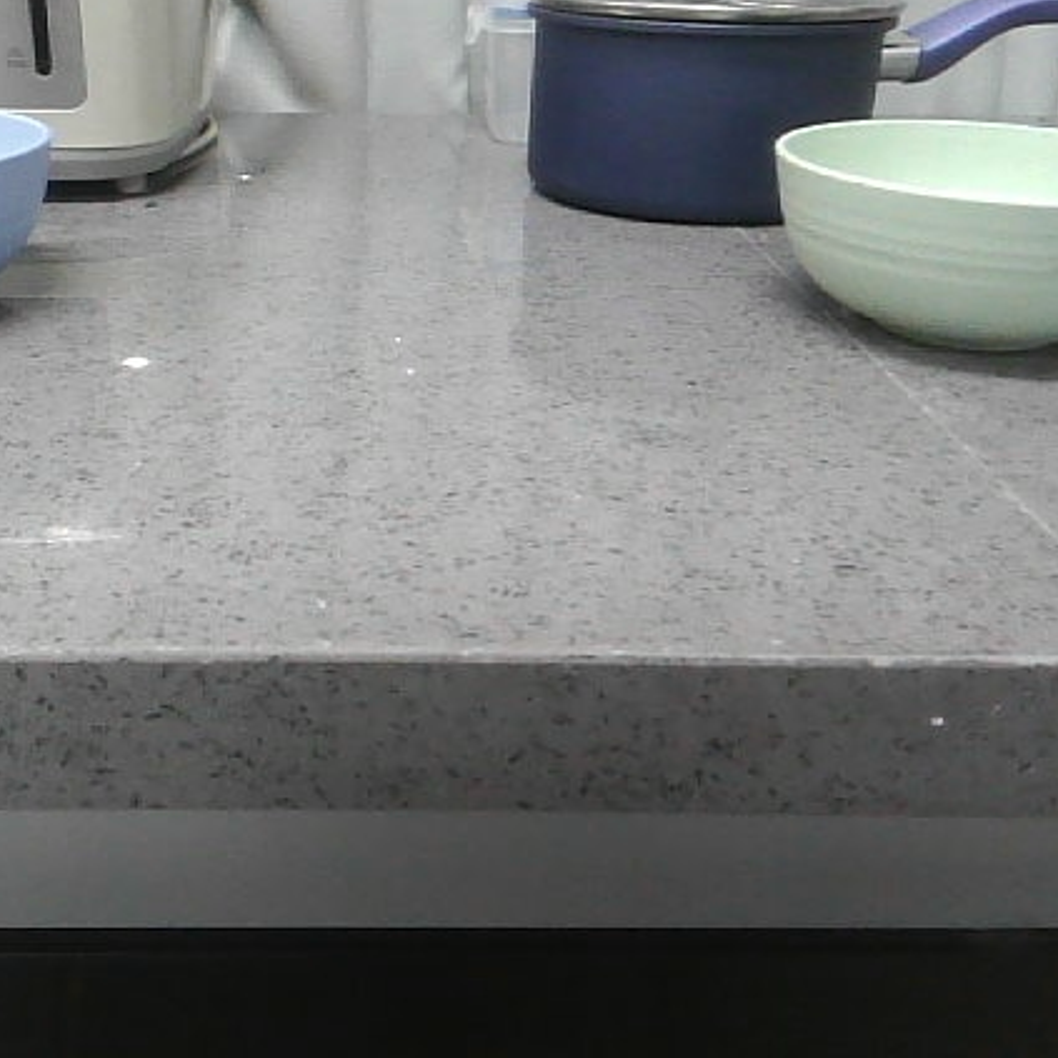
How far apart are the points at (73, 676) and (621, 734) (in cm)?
11.1
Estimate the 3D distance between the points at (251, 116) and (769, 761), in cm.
72.9
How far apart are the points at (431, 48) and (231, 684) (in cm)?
64.7
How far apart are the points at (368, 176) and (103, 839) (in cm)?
63.2
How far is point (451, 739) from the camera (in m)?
0.251
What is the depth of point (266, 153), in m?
0.909
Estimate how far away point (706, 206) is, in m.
0.539
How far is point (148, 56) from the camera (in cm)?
57.3
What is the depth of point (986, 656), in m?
0.244
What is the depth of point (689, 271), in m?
0.550
